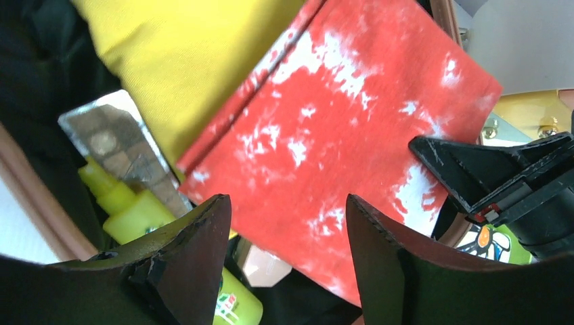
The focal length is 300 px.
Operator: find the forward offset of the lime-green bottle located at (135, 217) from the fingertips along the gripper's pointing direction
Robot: 4 cm.
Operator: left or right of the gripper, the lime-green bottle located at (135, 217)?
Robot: Left.
